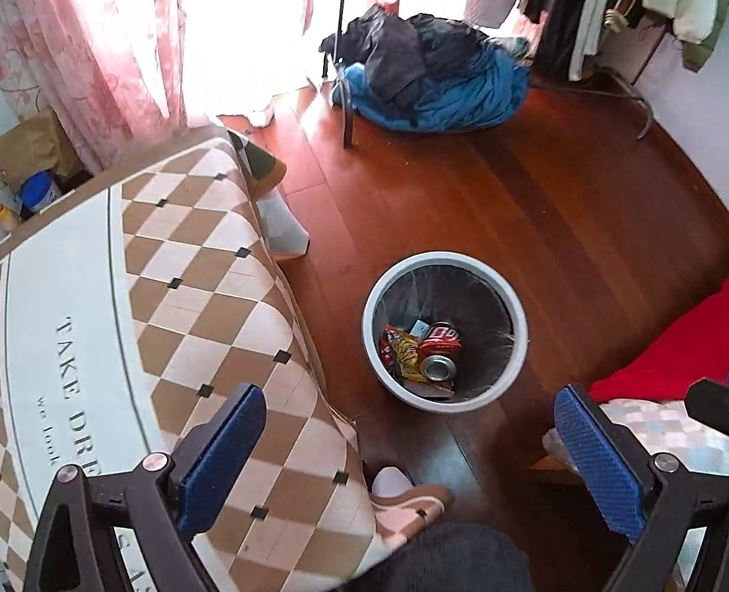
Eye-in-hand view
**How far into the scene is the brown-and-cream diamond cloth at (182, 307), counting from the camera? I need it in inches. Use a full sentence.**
The brown-and-cream diamond cloth at (182, 307) lies at roughly 13.0 in from the camera.

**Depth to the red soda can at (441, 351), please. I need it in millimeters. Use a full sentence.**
The z-distance from the camera to the red soda can at (441, 351) is 647 mm.

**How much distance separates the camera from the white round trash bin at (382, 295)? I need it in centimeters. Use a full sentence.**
The white round trash bin at (382, 295) sits 53.7 cm from the camera.

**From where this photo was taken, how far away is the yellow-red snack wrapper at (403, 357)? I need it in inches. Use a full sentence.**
In camera coordinates, the yellow-red snack wrapper at (403, 357) has a depth of 24.4 in.

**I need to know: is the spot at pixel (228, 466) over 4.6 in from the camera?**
no

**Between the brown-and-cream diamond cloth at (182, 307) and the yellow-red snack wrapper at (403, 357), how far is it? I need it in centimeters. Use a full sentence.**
The 3D distance between the yellow-red snack wrapper at (403, 357) and the brown-and-cream diamond cloth at (182, 307) comes to 39.3 cm.

